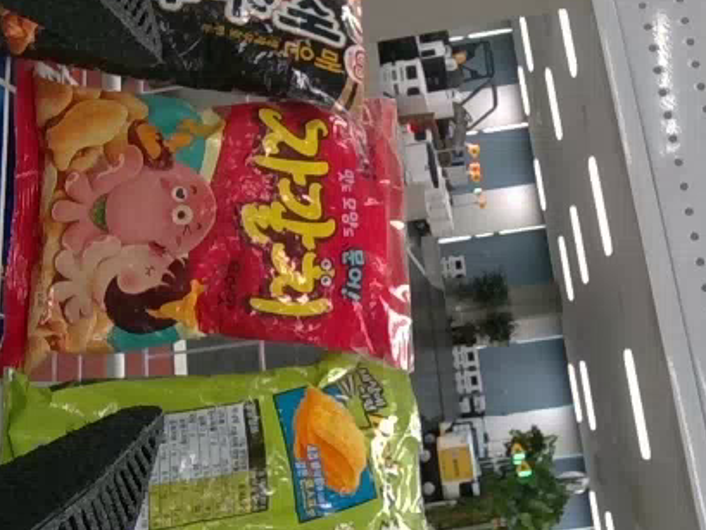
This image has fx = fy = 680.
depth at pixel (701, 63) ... 0.394 m
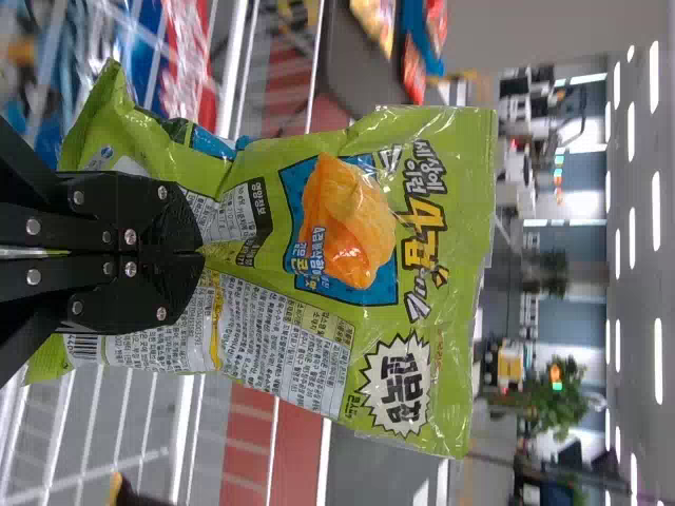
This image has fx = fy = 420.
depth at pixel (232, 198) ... 0.177 m
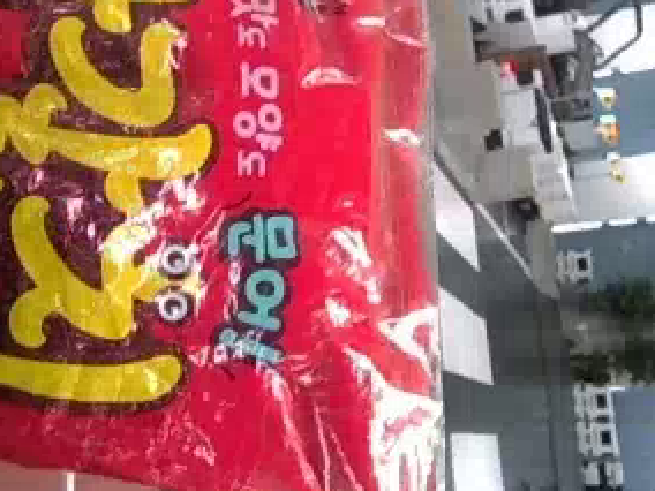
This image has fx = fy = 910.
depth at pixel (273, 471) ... 0.160 m
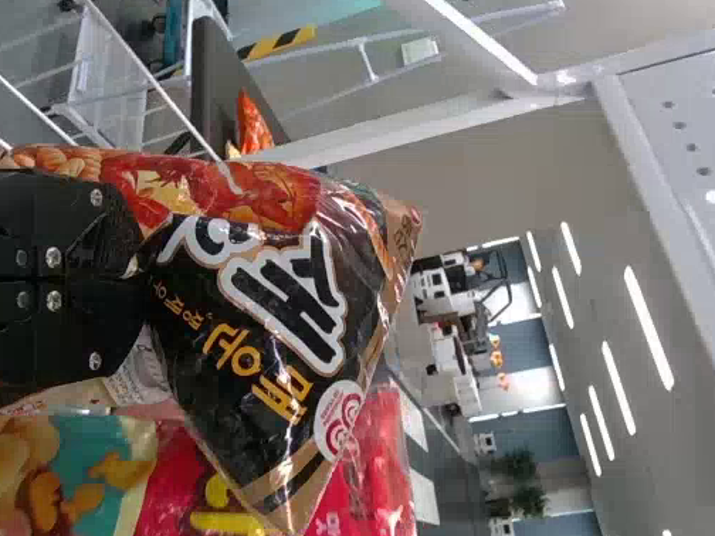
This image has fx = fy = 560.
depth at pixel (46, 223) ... 0.126 m
